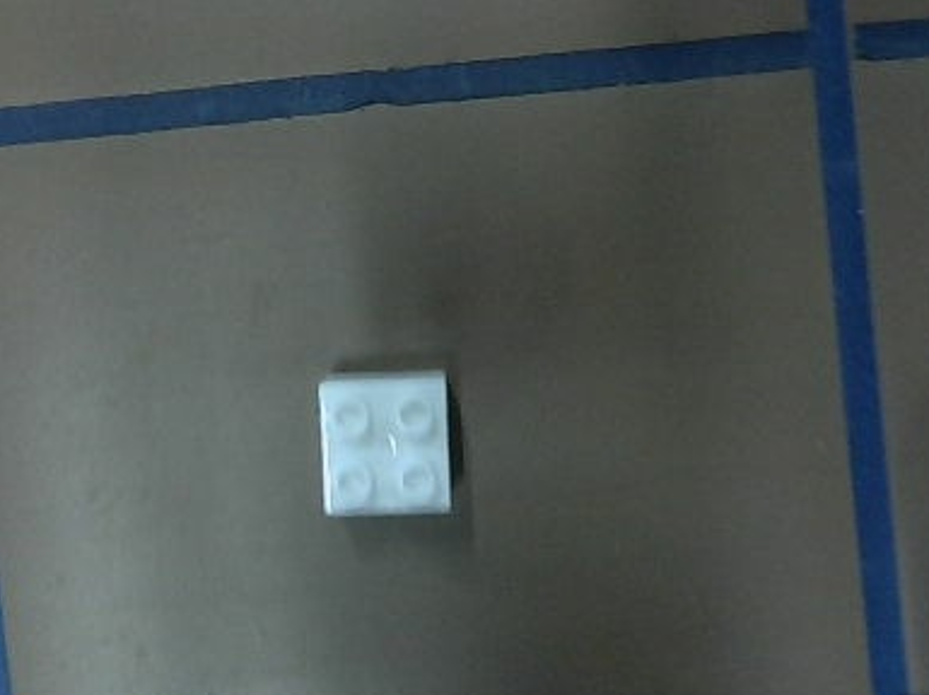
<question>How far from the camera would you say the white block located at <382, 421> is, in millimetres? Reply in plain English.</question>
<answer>The estimated depth of the white block located at <382, 421> from the camera is 281 mm.</answer>
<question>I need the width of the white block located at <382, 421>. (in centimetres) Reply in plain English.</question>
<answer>The real-world width of the white block located at <382, 421> is close to 3 cm.</answer>
